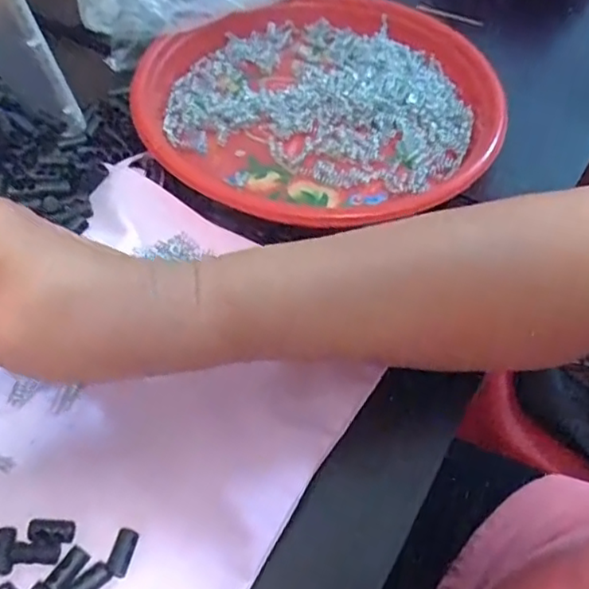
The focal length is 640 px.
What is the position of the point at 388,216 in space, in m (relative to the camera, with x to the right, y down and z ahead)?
(0.053, -0.044, 0.355)

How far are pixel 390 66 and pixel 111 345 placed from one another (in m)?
0.312

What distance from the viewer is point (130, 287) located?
0.234 meters

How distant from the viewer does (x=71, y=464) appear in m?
0.302

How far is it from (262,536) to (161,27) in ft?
1.140

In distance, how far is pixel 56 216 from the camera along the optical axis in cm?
38.4

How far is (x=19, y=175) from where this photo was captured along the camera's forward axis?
388mm

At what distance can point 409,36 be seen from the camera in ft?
1.600

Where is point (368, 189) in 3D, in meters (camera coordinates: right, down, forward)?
(0.046, -0.065, 0.395)

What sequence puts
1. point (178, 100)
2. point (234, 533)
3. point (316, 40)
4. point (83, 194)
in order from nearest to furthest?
point (234, 533)
point (83, 194)
point (178, 100)
point (316, 40)

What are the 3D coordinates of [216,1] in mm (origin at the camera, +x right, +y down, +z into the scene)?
(-55, -209, 462)

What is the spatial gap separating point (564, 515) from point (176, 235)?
0.332 m

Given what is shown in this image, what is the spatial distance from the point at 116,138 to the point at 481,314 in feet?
0.860

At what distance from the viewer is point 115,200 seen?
0.388 m

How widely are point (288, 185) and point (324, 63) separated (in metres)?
0.133

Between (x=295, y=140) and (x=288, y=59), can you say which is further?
(x=288, y=59)

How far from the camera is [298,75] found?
46.6 centimetres

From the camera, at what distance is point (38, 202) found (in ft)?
1.265

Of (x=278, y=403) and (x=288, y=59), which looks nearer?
(x=278, y=403)

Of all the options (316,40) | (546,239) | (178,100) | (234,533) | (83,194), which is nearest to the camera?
(234,533)

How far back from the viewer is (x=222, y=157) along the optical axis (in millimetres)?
411

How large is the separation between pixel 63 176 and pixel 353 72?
0.211 metres
